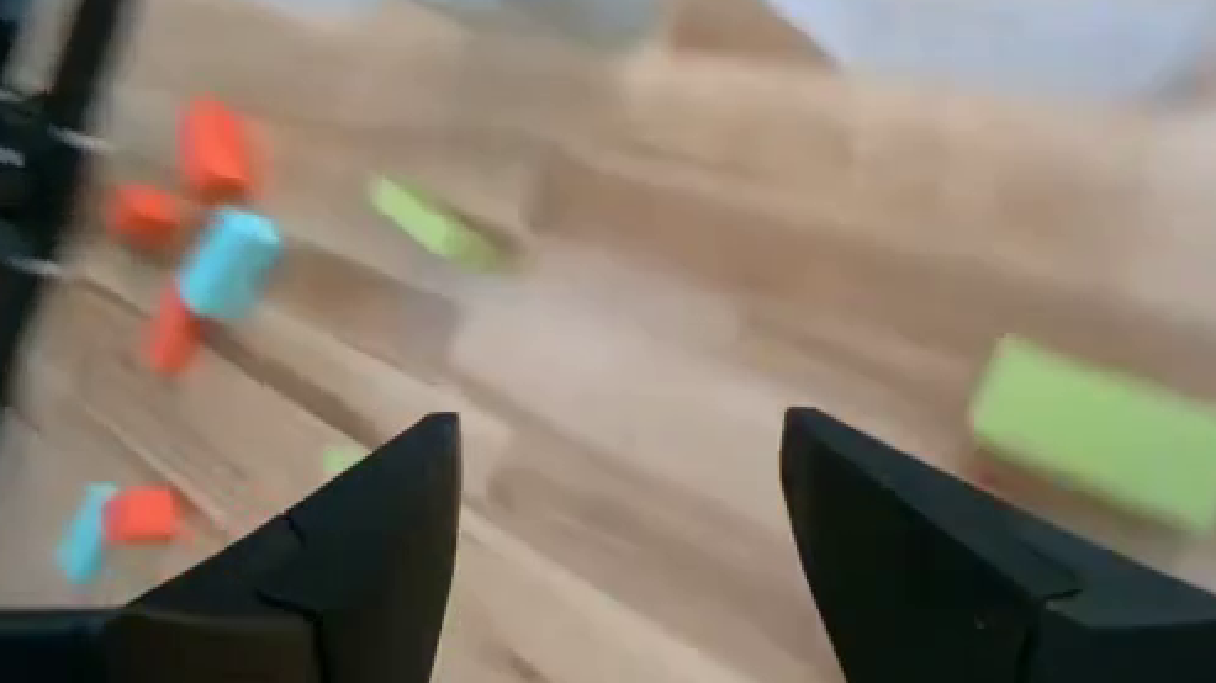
**Suppose a tracker confused the two and placed the lime green block seen at (1145, 447) at the red-orange bar block seen at (213, 144)'s location. In the image, is its error toward the left or right?**
Left

**If both were the same real size, which would look bigger in the photo: the lime green block seen at (1145, 447) or the red-orange bar block seen at (213, 144)?**
The lime green block

**Looking from the bottom of the picture upward, is the red-orange bar block seen at (213, 144) seen later than the lime green block seen at (1145, 447)?**
Yes

